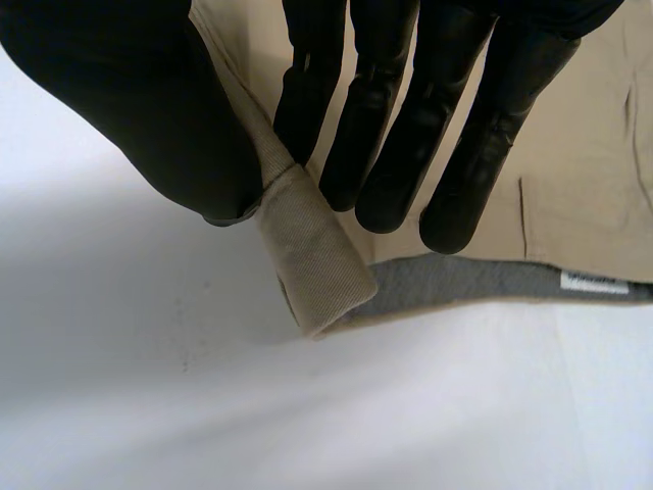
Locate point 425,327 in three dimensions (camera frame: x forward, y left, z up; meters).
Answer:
(0.234, -0.060, -0.050)

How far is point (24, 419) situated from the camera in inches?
6.27

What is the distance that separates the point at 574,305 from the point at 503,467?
0.12m

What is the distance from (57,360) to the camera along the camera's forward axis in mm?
166

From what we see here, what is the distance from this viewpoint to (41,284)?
0.549 feet

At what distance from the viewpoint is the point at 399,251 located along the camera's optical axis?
0.23 m

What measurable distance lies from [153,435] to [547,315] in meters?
0.25

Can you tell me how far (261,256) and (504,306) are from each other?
163mm

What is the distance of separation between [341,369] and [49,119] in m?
0.18

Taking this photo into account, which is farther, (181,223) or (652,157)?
(652,157)

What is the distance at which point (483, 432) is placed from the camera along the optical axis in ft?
0.78

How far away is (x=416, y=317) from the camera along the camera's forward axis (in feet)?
0.76

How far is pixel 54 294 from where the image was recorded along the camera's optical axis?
169 millimetres

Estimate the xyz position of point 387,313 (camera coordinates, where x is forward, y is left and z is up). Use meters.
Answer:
(0.224, -0.036, -0.040)

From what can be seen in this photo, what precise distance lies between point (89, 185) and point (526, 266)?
0.25 meters

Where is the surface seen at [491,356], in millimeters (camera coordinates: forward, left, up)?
(249, -105, -72)

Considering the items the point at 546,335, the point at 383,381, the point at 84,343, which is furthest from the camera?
the point at 546,335

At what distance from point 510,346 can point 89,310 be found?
0.24 metres

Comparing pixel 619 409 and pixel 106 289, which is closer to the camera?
pixel 106 289

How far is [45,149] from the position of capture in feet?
0.58

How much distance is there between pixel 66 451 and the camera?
16.2cm

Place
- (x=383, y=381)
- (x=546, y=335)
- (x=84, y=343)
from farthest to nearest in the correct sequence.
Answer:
(x=546, y=335) → (x=383, y=381) → (x=84, y=343)

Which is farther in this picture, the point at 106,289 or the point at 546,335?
the point at 546,335
